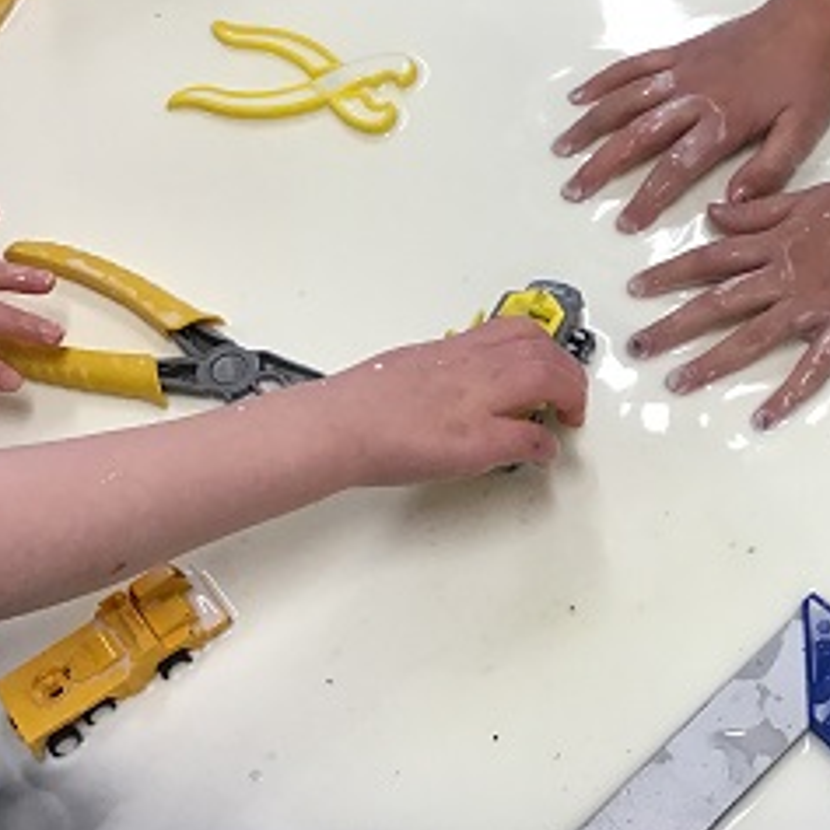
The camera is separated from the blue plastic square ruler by 0.903 m.
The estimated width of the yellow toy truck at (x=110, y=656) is 0.029 m.
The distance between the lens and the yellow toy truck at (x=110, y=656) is 0.922 m.
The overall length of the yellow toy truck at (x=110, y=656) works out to 0.080 m.
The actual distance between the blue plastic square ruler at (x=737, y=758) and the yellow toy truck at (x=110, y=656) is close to 0.211 m.
